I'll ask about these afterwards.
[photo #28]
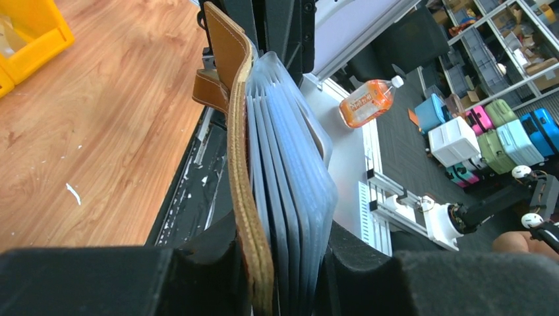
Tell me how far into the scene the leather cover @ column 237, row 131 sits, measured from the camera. 0.080 m
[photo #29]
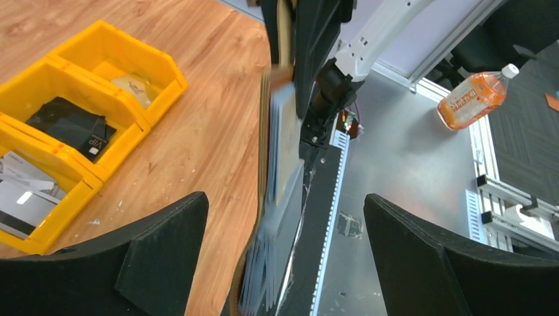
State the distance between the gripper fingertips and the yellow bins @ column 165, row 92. 0.446 m
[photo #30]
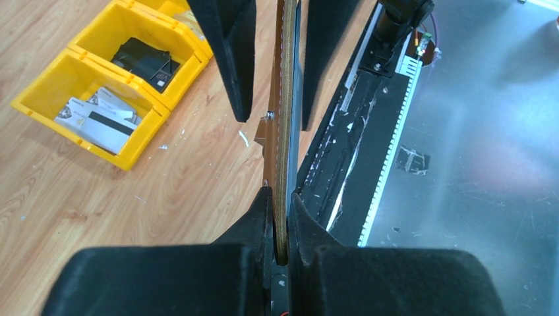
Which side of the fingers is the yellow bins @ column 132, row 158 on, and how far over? left: 0.241 m
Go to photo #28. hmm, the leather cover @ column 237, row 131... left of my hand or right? left
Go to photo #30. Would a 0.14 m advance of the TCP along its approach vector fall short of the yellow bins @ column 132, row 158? yes
